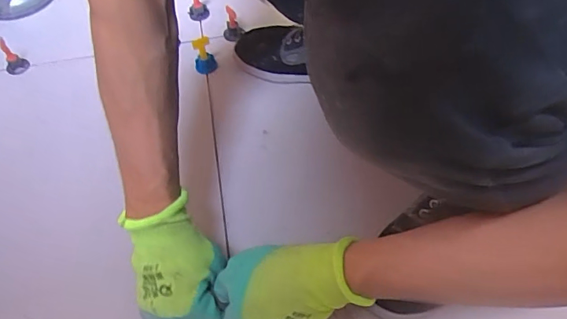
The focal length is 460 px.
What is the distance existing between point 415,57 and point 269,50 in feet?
1.637

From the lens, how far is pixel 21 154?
1.040 metres

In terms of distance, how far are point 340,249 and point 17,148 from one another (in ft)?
3.119

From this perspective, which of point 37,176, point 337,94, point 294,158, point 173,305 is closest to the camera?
point 337,94

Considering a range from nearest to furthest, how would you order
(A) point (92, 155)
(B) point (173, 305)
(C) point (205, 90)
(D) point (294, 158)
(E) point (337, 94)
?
(E) point (337, 94)
(B) point (173, 305)
(D) point (294, 158)
(C) point (205, 90)
(A) point (92, 155)

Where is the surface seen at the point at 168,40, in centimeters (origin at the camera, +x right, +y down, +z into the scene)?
(-10.4, -10.7, 41.3)

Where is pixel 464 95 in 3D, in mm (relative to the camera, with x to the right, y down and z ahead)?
(63, -22, 159)

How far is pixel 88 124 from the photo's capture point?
1.220 m

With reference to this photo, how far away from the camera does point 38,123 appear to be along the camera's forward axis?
1.100 metres

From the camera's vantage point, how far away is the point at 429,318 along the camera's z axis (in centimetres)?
46.2

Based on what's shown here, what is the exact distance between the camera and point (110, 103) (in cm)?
40.8

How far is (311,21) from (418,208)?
0.341m

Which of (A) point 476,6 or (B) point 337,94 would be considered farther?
(B) point 337,94

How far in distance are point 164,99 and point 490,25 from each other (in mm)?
319

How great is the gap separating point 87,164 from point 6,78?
27.2 cm

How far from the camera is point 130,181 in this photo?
1.383 feet

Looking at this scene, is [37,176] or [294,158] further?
[37,176]

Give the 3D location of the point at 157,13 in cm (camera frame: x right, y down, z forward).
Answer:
(-11.0, -12.7, 39.8)

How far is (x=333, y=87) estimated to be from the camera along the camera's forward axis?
184 millimetres

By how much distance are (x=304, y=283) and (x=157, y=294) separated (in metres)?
0.145

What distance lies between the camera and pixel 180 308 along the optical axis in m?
0.404

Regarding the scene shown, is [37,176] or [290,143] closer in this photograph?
[290,143]

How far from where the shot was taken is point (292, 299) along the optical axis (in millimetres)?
358
